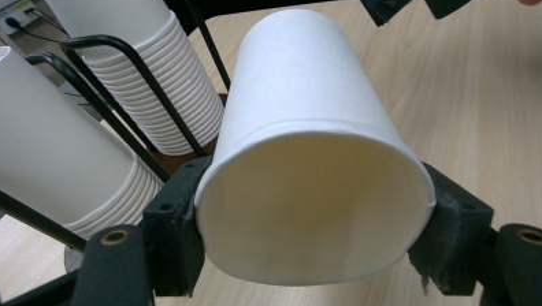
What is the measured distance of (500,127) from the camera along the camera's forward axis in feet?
0.664

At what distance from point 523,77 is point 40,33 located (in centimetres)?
168.8

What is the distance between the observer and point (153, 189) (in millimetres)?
217

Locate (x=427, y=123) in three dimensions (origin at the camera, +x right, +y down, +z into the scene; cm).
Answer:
(12.0, -2.3, 22.3)

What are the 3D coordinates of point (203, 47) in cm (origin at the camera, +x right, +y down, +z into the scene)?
(-10.0, -15.8, 44.4)

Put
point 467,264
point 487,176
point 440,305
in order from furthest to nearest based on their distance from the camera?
point 487,176
point 440,305
point 467,264

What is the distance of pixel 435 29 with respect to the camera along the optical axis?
0.992 feet

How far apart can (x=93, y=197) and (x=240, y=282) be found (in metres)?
0.103

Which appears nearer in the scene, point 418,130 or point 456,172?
point 456,172

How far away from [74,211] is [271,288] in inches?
4.94

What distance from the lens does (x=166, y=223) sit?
0.067 m

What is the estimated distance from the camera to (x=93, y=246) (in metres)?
0.064

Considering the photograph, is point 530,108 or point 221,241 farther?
point 530,108

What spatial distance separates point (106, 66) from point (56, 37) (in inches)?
59.94

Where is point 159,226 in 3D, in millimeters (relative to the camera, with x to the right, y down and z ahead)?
(-25, 17, 68)

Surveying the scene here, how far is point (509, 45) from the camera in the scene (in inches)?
10.00

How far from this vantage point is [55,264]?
0.794ft

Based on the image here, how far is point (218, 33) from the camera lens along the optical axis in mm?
460

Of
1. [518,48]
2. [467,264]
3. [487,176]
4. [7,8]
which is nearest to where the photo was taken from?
[467,264]

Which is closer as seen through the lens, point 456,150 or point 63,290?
point 63,290

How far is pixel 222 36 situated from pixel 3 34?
1.304m

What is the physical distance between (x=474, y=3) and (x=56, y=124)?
15.57 inches

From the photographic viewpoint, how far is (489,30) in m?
0.276
